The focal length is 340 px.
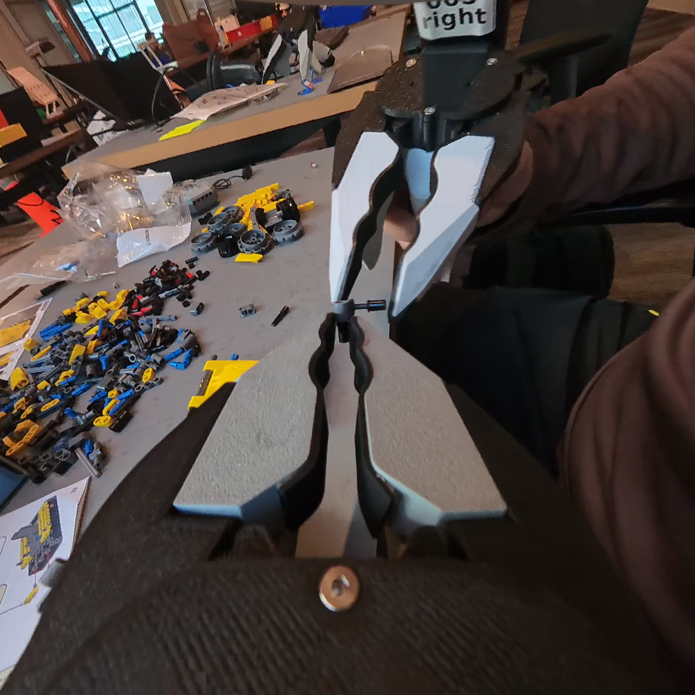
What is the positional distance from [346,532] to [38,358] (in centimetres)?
37.7

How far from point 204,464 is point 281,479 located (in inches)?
0.69

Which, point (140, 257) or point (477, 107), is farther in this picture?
point (140, 257)

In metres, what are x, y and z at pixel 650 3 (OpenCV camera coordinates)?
(3.041, -3.444, 3.479)

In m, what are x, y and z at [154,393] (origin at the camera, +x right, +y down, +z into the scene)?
(-0.162, 0.039, 0.283)

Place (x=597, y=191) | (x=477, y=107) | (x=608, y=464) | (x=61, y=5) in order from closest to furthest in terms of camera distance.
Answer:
(x=477, y=107) → (x=608, y=464) → (x=597, y=191) → (x=61, y=5)

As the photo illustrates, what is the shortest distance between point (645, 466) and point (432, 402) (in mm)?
158

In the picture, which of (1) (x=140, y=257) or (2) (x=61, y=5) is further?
(2) (x=61, y=5)

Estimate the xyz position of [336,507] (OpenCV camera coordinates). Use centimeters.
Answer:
(-0.6, 8.7, 18.3)

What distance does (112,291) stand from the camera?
0.443m

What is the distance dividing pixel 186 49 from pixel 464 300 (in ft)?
13.768

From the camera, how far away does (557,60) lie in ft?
2.413

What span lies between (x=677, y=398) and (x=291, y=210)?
15.91 inches

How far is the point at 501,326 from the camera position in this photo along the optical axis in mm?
339

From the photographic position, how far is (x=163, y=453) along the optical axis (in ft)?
0.243

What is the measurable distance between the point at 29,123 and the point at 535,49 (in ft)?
15.227

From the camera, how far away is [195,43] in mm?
3112

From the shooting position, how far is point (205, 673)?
0.135ft

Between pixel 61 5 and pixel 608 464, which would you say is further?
pixel 61 5

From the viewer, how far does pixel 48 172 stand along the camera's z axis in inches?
69.77

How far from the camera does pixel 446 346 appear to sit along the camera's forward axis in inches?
14.10

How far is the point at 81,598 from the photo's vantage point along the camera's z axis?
0.167ft

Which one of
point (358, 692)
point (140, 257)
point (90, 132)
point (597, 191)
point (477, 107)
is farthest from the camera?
point (90, 132)
